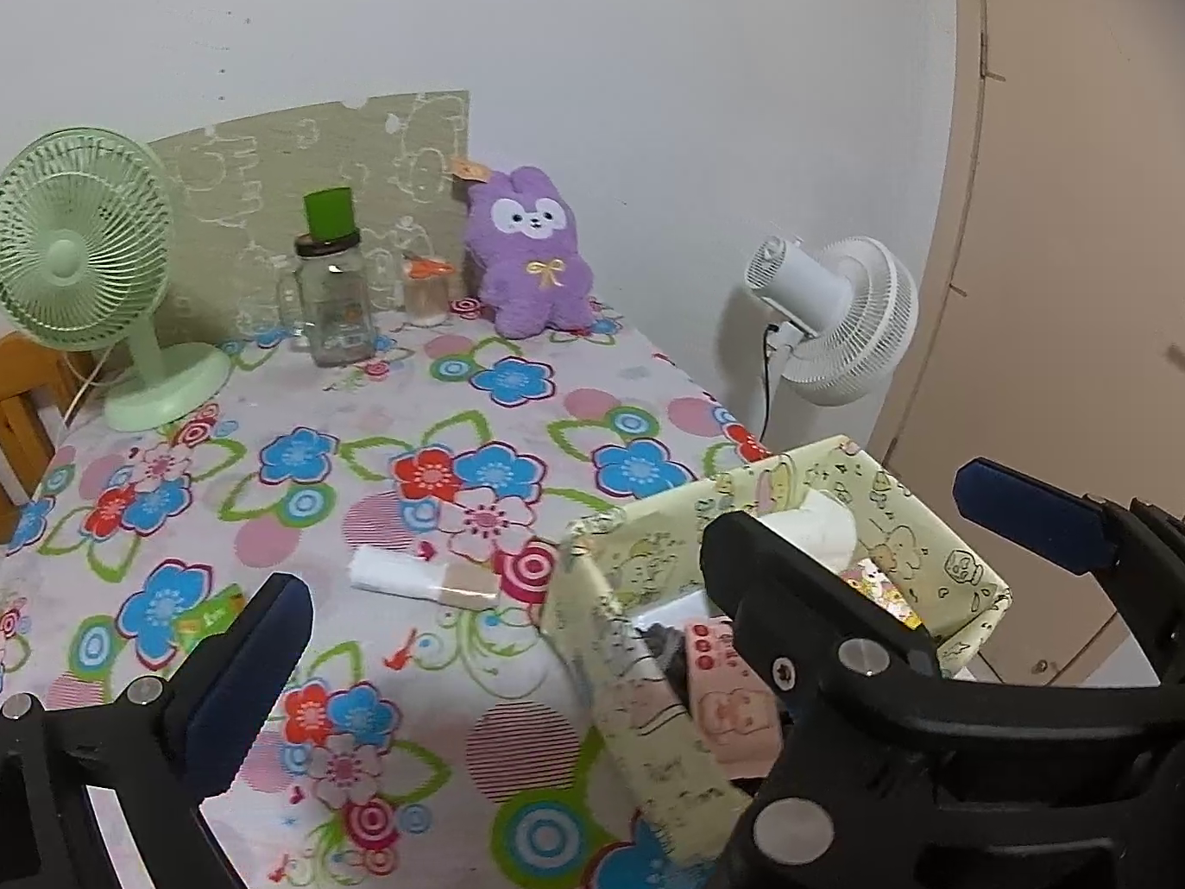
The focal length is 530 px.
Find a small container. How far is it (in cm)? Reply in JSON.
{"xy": [324, 297], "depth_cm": 51.6}
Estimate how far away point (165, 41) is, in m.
0.389
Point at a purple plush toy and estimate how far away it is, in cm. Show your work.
Pixel: (520, 227)
Edge pixels: (481, 267), (577, 240)
Apparent size = √((577 - 481)² + (267 - 240)²) = 100 px
Physical size ≈ 12.1 cm
Distance from the camera = focal length × physical size / apparent size = 530 × 12.1 / 100 = 64.1 cm
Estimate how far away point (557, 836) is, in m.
0.199
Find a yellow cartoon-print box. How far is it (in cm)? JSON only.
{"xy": [626, 557], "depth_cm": 25.7}
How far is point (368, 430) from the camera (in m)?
0.467
